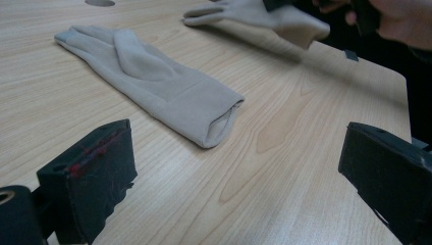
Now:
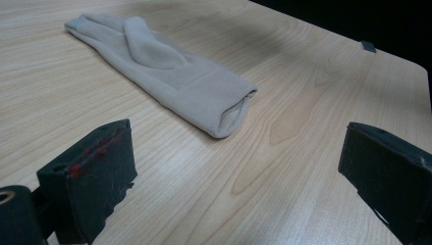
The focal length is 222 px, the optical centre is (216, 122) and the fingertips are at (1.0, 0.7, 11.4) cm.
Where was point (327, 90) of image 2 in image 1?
[312, 98]
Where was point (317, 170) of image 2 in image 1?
[301, 177]
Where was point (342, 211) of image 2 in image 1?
[325, 216]
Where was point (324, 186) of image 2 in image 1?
[308, 192]
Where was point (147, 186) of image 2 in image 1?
[137, 196]
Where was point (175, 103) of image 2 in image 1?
[165, 114]
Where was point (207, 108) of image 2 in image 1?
[196, 119]
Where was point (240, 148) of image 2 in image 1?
[228, 157]
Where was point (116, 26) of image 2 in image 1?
[106, 38]
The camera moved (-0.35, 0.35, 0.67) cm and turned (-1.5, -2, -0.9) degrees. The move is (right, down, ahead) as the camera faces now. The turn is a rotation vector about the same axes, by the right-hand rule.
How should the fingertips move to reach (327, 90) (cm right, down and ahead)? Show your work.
In image 1: (312, 98)
Lens distortion: small
Without the rotation = (312, 98) rotated by (1.5, 2, 0.9) degrees = (322, 93)
Shift in x = 322 − 327 = -5 px, too small to triangulate
Estimated depth ≈ 26.4 cm
Right of the camera ≈ 13.4 cm
Down from the camera ≈ -3.9 cm
Offset = (right, down, depth) − fingertips = (13.4, -3.9, 26.4) − (1.0, 0.7, 11.4) = (12.4, -4.6, 15.0) cm
Would the fingertips close on that exact spot? no
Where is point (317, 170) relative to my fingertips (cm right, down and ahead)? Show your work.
In image 1: (301, 177)
Lens distortion: small
Without the rotation = (301, 177) rotated by (1.5, 2, 0.9) degrees = (309, 173)
Shift in x = 309 − 317 = -8 px, too small to triangulate
Estimated depth ≈ 17.0 cm
Right of the camera = (x − centre x) × depth ÷ focal length = (317 − 216) × 17.0 ÷ 222 = 7.7 cm
Down from the camera = (y − centre y) × depth ÷ focal length = (170 − 122) × 17.0 ÷ 222 = 3.7 cm
Offset = (right, down, depth) − fingertips = (7.7, 3.7, 17.0) − (1.0, 0.7, 11.4) = (6.7, 3.0, 5.6) cm
Would the fingertips close on that exact spot? no
